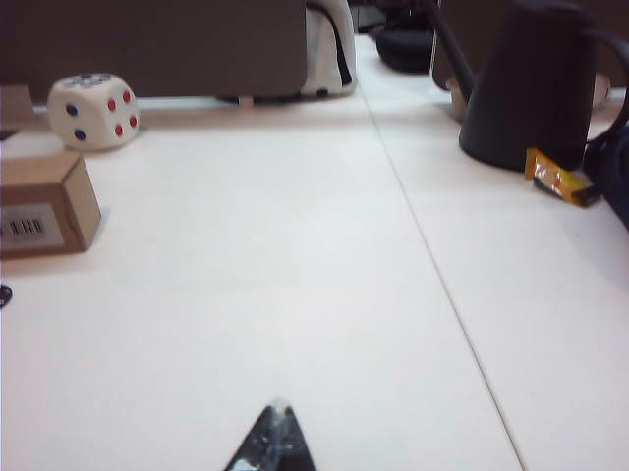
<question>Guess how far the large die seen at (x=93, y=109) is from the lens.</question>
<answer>54.7 centimetres</answer>
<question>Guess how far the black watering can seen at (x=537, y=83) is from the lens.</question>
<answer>48.0 centimetres</answer>
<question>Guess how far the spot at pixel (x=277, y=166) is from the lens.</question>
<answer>54.0 centimetres</answer>
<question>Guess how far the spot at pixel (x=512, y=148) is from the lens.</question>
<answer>51.3 centimetres</answer>
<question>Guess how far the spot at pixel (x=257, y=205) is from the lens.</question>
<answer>45.7 centimetres</answer>
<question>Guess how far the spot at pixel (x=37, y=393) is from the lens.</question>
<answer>26.1 centimetres</answer>
